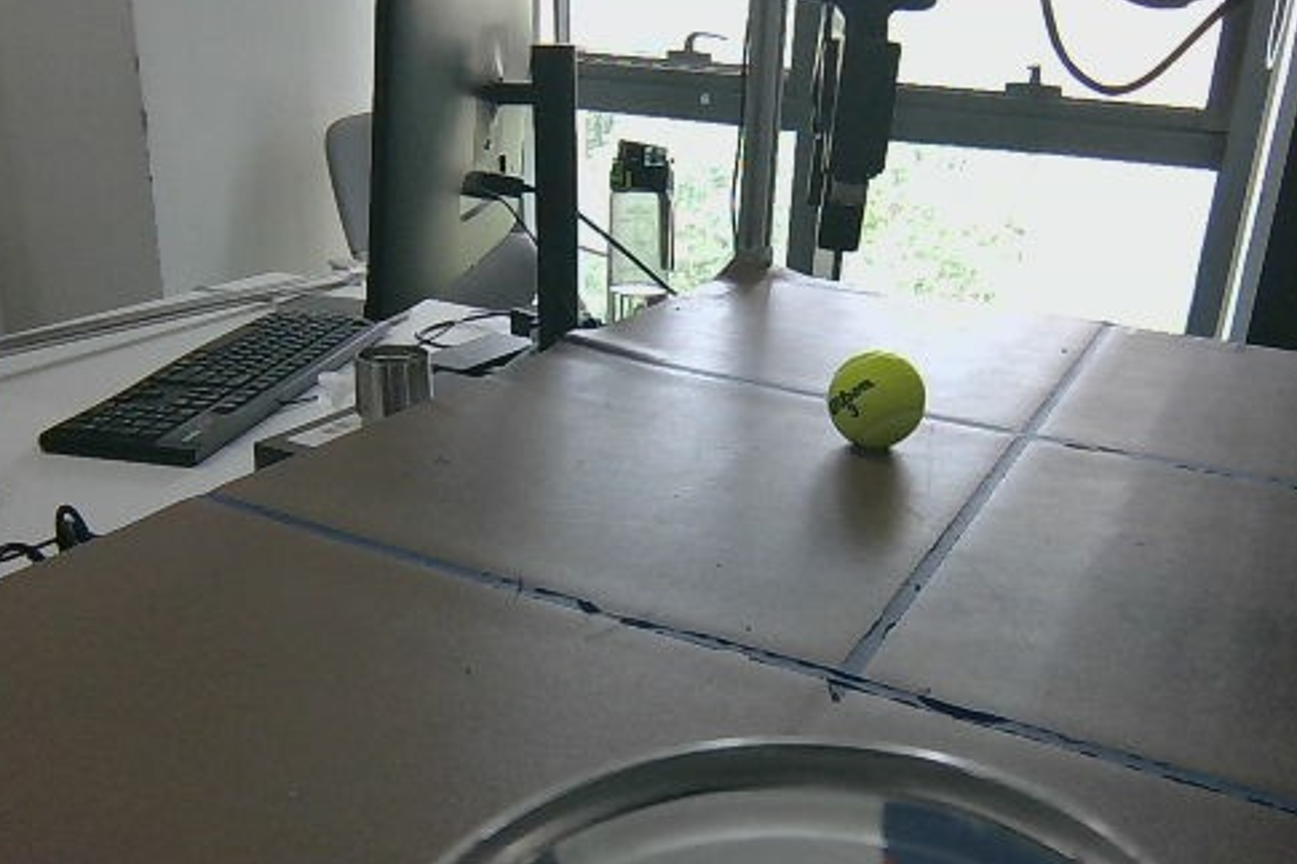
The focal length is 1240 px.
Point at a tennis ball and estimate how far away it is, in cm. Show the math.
Pixel: (875, 397)
Edges: (875, 351), (875, 448)
Span in pixels = 448 - 351 = 97 px
Physical span ≈ 6.6 cm
Depth = focal length × physical span / span in pixels = 1240 × 6.6 / 97 = 84.4 cm
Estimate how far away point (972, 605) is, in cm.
65.3
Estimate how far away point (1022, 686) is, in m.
0.580
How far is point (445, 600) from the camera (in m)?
0.628
